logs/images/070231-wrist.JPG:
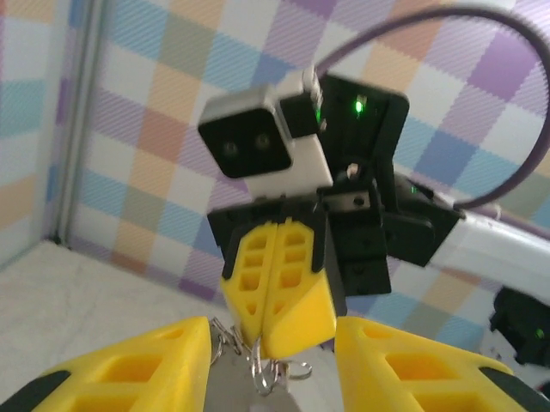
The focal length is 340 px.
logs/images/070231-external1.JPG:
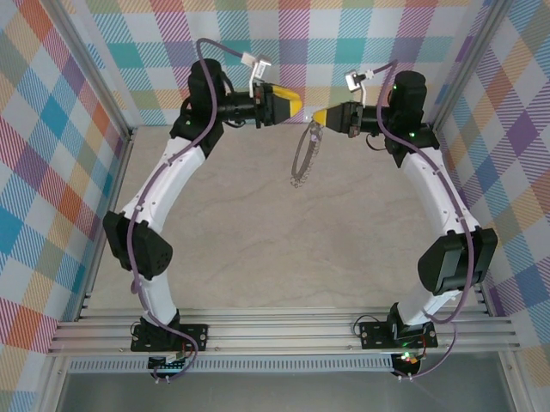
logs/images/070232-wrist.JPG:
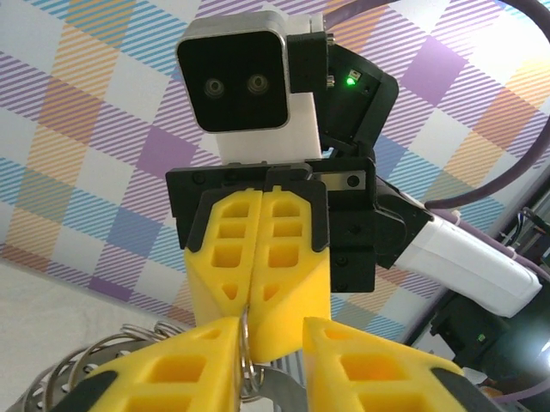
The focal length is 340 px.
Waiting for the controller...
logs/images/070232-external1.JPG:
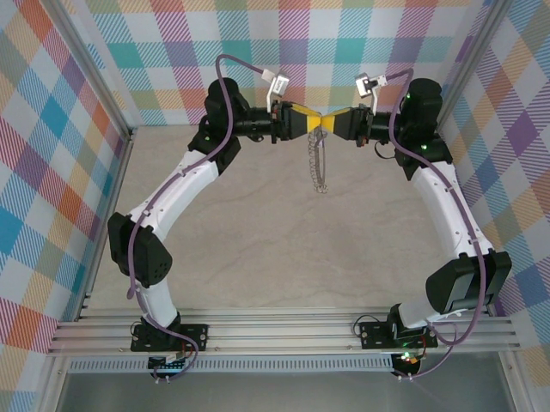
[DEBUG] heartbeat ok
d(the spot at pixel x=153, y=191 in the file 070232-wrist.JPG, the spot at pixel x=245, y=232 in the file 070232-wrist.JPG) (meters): 0.560
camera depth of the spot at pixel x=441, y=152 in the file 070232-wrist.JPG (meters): 0.642
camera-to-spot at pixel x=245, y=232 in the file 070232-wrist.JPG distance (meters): 0.124
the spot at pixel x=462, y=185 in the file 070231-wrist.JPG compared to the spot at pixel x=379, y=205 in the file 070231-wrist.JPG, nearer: spot at pixel x=379, y=205 in the file 070231-wrist.JPG
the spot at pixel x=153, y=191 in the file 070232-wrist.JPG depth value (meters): 0.642
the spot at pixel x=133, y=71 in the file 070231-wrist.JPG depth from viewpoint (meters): 0.629
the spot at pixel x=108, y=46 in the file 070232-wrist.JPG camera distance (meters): 0.540
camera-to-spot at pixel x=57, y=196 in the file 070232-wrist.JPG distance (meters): 0.634
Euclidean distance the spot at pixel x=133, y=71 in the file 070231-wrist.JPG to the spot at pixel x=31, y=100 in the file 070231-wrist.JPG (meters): 0.178
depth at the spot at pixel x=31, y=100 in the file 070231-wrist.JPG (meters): 0.540
